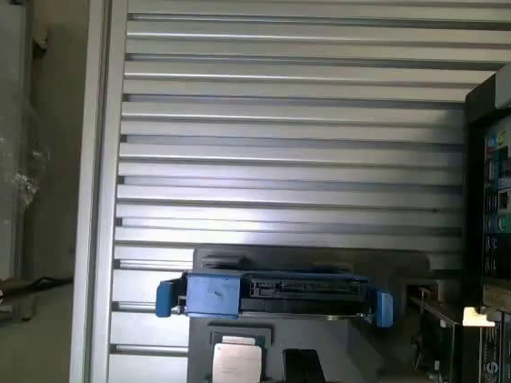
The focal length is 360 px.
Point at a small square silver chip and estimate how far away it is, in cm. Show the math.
Position in the image: (237, 363)
Edge pixels: (213, 363), (261, 366)
Apparent size = sqrt((261 - 213)**2 + (366 - 363)**2) = 48 px
Actual size ~ 4.1 cm
Distance = focal length * actual size / apparent size = 360 * 4.1 / 48 = 30.7 cm
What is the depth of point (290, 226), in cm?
33.0
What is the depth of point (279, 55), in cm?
33.8
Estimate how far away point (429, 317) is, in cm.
26.6
